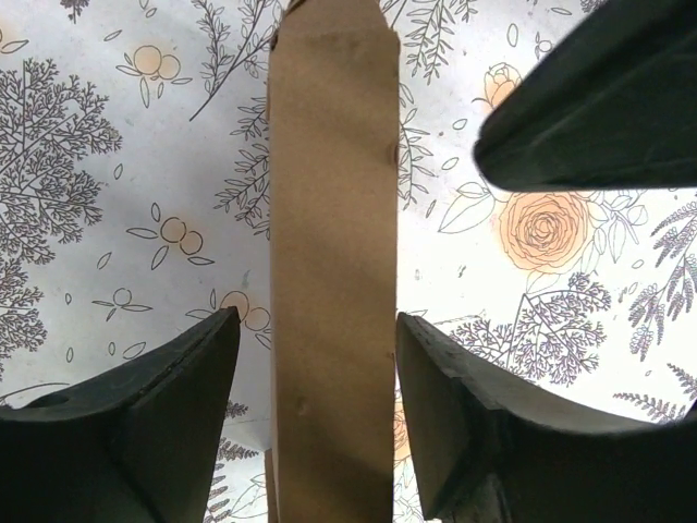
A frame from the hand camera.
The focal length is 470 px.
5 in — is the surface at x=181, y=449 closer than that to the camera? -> yes
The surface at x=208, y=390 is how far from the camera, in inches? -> approx. 4.7 in
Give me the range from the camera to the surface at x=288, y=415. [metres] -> approx. 0.096 m
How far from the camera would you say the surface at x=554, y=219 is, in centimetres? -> approx. 19.6 cm
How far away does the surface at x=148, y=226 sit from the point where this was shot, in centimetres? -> approx. 16.8 cm
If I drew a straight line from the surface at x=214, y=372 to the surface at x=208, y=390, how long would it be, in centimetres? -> approx. 0.6 cm
